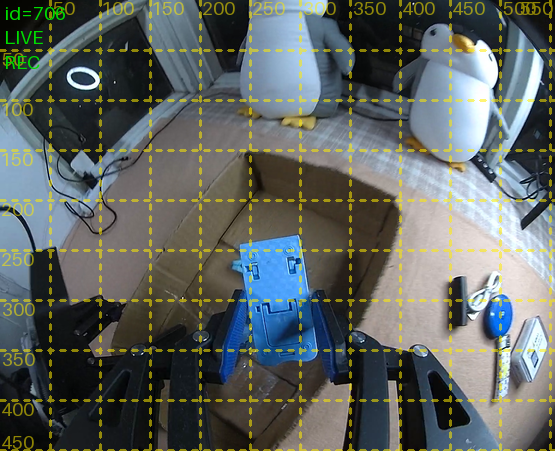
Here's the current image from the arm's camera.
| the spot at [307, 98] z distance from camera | 27.6 cm |
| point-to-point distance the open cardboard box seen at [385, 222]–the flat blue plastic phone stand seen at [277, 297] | 12.4 cm |
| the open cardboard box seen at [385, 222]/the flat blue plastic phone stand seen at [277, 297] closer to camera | the flat blue plastic phone stand |
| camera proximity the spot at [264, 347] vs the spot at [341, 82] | the spot at [264, 347] |
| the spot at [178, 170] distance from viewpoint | 32.4 cm |
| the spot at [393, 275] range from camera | 19.4 cm |
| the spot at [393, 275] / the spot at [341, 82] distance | 31.0 cm |
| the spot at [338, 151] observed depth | 27.9 cm |
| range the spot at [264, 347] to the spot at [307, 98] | 32.9 cm |
